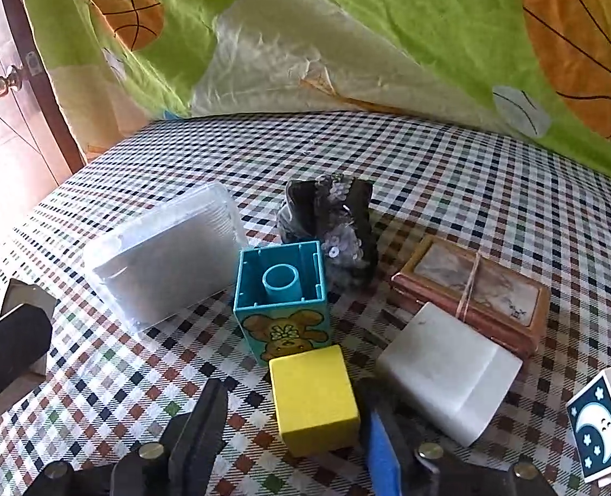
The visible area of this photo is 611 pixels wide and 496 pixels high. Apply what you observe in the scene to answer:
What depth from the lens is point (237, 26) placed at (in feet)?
1.00

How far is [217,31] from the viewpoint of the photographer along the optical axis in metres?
0.31

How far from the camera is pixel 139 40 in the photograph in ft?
1.08

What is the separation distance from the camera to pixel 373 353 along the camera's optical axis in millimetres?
135

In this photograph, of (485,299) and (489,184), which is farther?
(489,184)

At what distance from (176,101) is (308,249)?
364 mm

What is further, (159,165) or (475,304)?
(159,165)

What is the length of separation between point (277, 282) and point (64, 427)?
0.432 feet

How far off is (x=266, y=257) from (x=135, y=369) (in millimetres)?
88

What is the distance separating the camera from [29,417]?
11.8 centimetres

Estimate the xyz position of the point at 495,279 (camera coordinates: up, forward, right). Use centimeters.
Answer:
(-1.2, 13.6, 8.8)

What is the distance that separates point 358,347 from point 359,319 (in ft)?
0.05

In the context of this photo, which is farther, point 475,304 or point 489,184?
point 489,184

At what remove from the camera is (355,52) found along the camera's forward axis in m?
0.29

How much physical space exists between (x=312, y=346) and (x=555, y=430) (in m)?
0.11

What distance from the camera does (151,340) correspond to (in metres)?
0.15

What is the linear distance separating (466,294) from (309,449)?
0.09m

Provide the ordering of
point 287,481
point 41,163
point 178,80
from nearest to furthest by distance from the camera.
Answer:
point 287,481 → point 178,80 → point 41,163

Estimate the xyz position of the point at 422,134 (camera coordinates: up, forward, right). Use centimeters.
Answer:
(11.0, 29.2, 11.1)

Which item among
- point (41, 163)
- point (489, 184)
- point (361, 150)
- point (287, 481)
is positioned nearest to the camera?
point (287, 481)

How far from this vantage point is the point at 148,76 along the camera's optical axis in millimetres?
372

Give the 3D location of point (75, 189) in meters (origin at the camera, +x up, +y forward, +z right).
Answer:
(0.085, 0.342, -0.284)

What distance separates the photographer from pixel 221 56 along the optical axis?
0.34m
